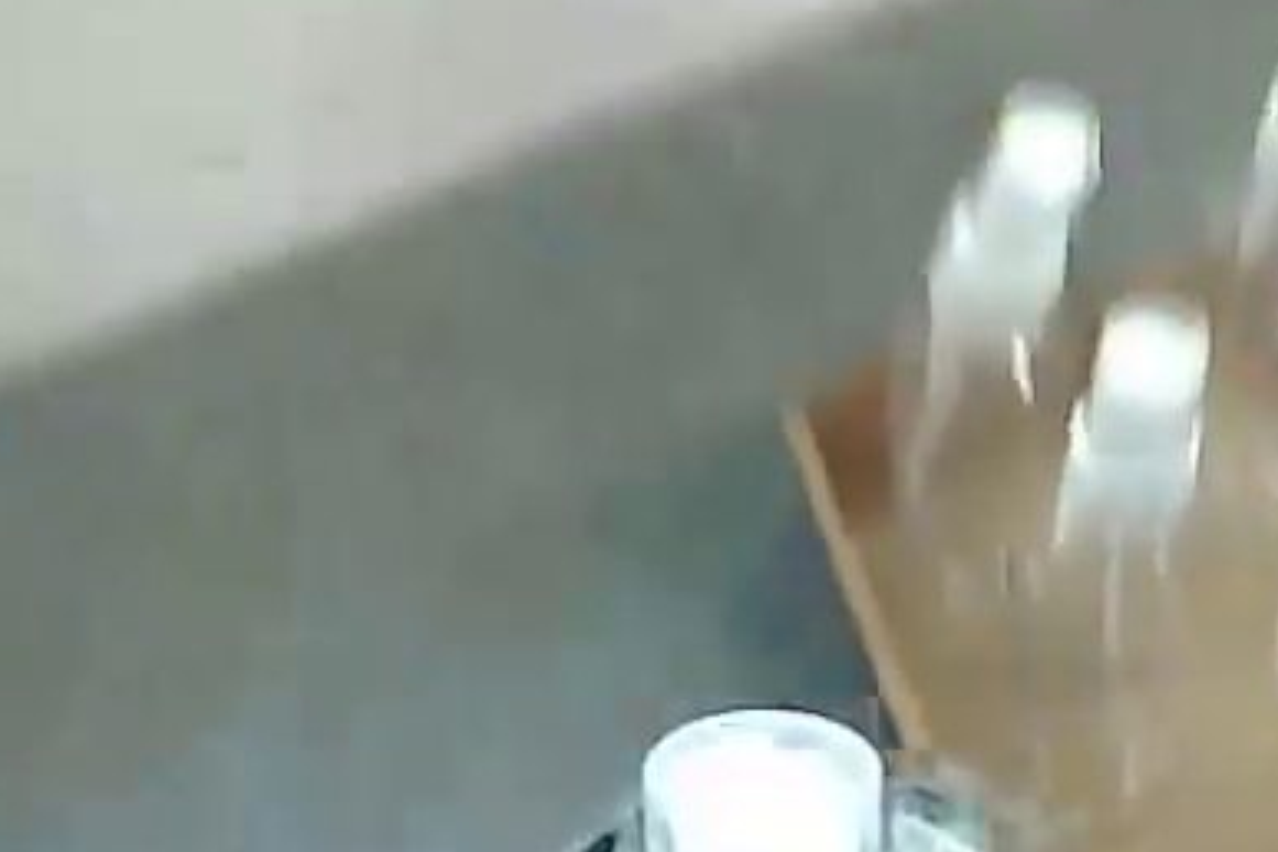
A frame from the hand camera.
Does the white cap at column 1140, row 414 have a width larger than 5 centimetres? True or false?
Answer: False.
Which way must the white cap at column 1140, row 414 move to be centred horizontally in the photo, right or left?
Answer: Left.
